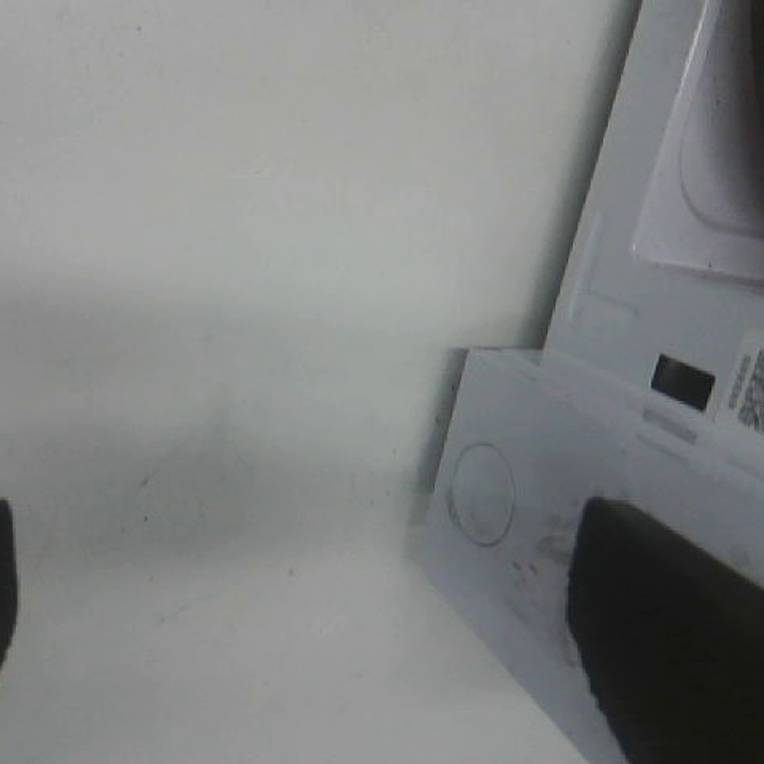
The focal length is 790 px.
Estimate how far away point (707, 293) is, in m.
0.231
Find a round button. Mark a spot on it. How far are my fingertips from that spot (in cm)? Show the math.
Where the fingertips would meet: pixel (299, 560), depth ≈ 12.0 cm
Round button: pixel (479, 497), depth ≈ 28.8 cm
Ahead = object depth − fingertip depth = 28.8 − 12.0 = 16.8 cm
Right of the fingertips ≈ 6.5 cm
Down from the fingertips ≈ 2.1 cm
Straight-line distance = √(ahead² + right² + down²) = √(16.8² + 6.5² + 2.1²) = 18.1 cm
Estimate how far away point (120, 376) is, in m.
0.275
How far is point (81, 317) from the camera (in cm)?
26.5
